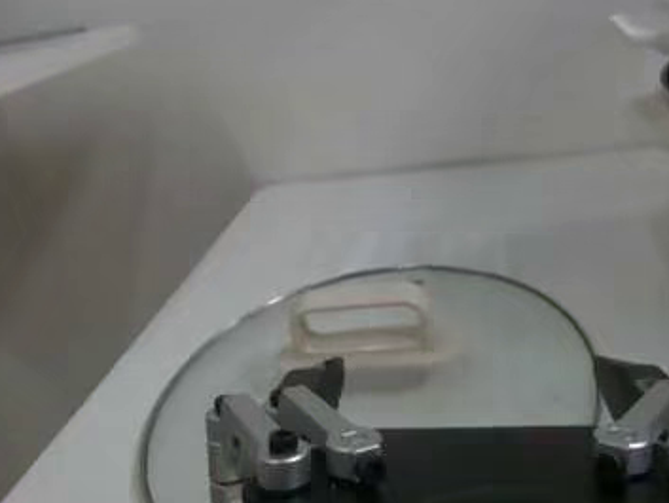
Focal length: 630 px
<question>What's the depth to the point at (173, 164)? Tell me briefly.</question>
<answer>81.3 centimeters, roughly.</answer>
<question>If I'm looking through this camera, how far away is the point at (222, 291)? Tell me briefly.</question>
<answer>I'd say 56.7 centimeters.</answer>
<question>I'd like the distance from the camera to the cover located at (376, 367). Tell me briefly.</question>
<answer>Close to 41.4 centimeters.</answer>
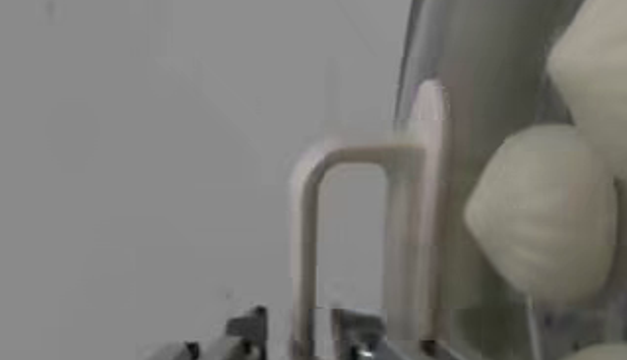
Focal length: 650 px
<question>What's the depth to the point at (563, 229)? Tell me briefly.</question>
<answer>26.9 centimeters, roughly.</answer>
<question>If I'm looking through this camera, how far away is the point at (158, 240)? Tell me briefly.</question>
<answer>I'd say 50.9 centimeters.</answer>
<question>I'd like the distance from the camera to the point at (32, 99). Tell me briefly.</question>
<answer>Close to 49.0 centimeters.</answer>
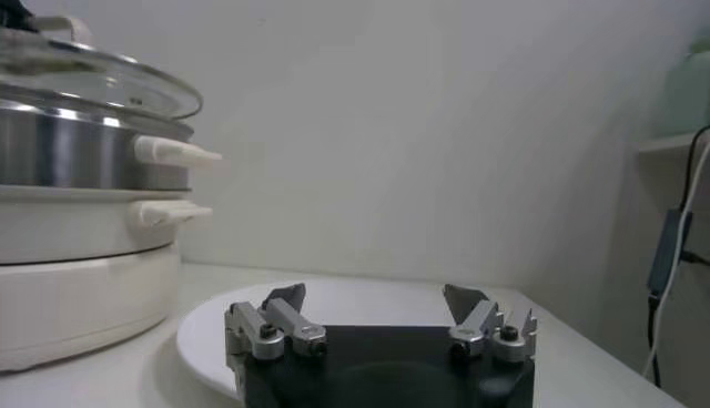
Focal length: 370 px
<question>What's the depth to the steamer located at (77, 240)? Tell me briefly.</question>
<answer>29.8 centimeters, roughly.</answer>
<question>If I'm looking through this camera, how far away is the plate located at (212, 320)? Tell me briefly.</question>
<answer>I'd say 35.8 centimeters.</answer>
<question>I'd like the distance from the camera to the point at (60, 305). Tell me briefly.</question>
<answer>Close to 29.1 centimeters.</answer>
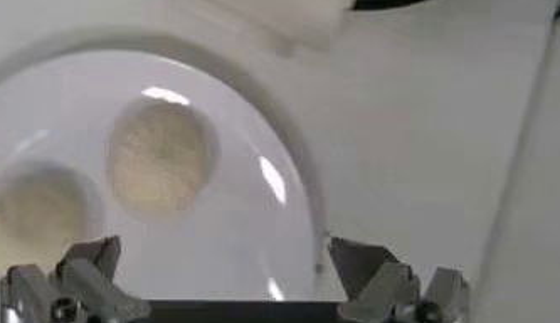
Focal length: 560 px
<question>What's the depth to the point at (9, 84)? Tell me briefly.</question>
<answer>38.3 centimeters, roughly.</answer>
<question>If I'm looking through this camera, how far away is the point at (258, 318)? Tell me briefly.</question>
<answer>I'd say 16.3 centimeters.</answer>
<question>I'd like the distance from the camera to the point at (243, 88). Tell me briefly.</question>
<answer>Close to 46.7 centimeters.</answer>
